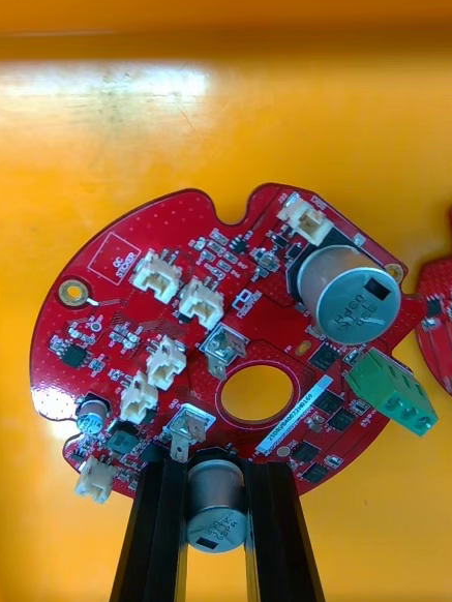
Camera distance of the spot at (450,530)? Use a full sentence.
The spot at (450,530) is at a depth of 17.2 centimeters.
Guess how far the spot at (242,194) is from the lens. Use a full sentence.
The depth at the spot at (242,194) is 11.6 centimeters.
How far is the spot at (359,36) from the spot at (441,451)? Use a full sentence.
Going straight from the spot at (359,36) to the spot at (441,451) covers 14.3 centimeters.
The spot at (274,17) closer than the spot at (362,222)?
Yep.
depth from camera for the spot at (441,451)
Use a full sentence.
The distance from the camera to the spot at (441,451) is 15.5 centimeters.
